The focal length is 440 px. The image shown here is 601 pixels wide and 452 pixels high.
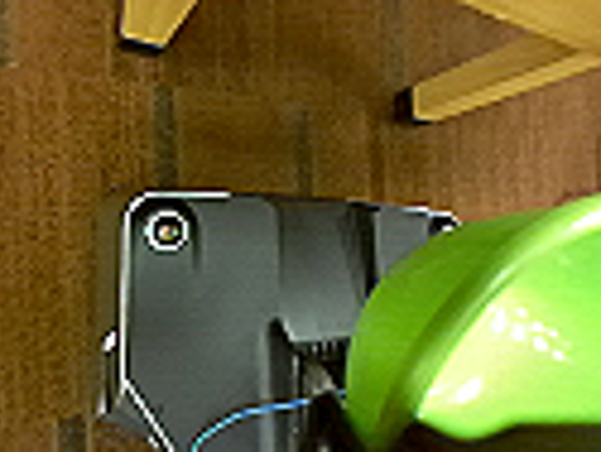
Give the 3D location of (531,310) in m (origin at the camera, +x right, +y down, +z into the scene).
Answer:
(0.083, 0.030, 0.163)

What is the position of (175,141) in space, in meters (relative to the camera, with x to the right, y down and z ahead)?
(-0.258, -0.174, 0.885)

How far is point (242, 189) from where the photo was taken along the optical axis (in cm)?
95.8

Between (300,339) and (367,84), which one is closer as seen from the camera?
(300,339)

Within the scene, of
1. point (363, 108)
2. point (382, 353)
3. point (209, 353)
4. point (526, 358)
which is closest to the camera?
point (382, 353)

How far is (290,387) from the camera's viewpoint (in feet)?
2.133

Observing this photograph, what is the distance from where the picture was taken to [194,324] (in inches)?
23.43

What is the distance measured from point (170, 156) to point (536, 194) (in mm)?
1177

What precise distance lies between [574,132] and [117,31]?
150.0 centimetres

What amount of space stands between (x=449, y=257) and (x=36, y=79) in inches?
34.22

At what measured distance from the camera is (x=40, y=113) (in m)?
0.767

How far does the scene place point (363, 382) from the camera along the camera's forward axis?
13.3 cm

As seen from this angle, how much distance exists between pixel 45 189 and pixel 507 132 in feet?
4.237

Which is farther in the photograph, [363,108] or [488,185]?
[488,185]

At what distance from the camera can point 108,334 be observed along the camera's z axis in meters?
0.593

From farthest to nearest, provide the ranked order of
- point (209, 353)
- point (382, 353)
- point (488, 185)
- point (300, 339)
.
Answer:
point (488, 185) > point (300, 339) > point (209, 353) > point (382, 353)

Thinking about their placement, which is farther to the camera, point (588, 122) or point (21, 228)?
point (588, 122)

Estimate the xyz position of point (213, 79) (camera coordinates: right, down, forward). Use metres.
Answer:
(-0.187, -0.317, 0.931)

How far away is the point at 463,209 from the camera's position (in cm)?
129.5

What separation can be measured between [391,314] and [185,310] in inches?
19.85

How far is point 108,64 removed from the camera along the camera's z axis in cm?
82.3

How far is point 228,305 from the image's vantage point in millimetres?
622

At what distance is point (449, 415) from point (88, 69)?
0.872m
